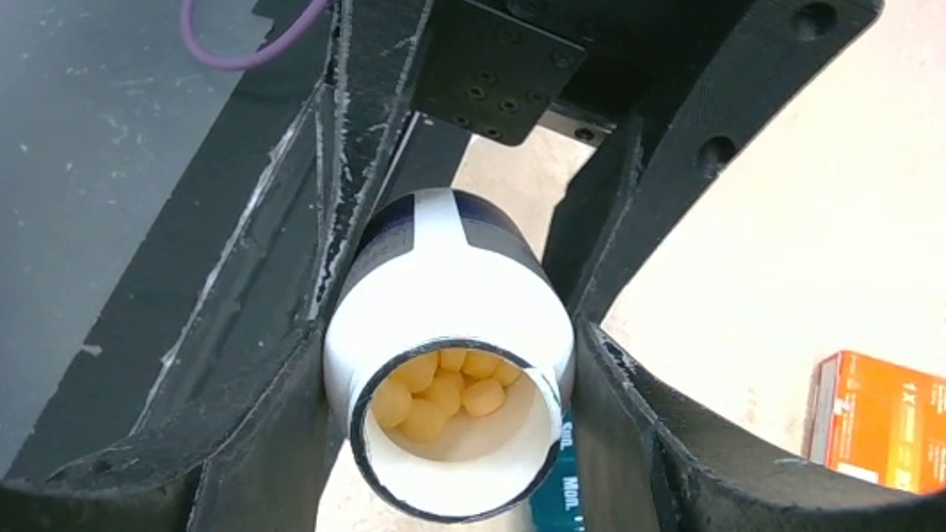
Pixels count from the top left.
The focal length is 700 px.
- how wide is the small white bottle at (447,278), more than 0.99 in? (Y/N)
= Y
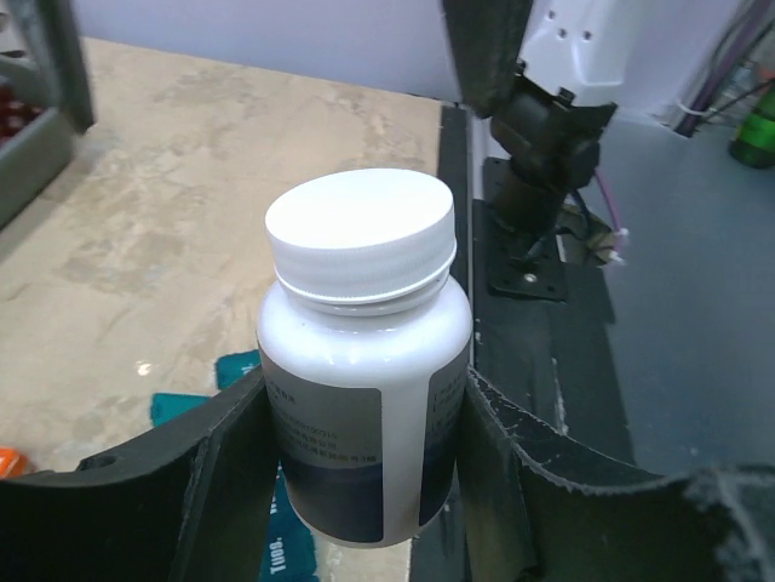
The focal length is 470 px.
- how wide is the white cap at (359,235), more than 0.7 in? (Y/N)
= Y
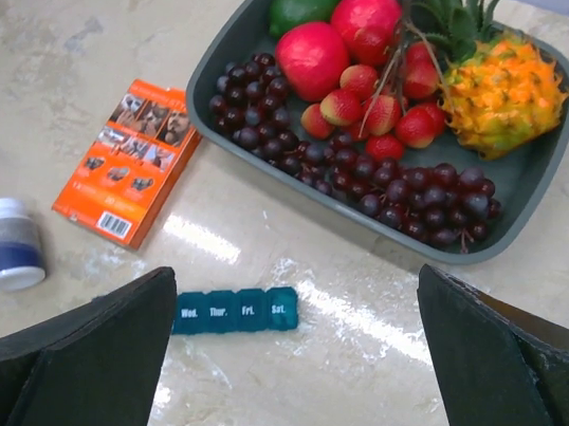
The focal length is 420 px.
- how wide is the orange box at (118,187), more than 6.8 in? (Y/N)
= N
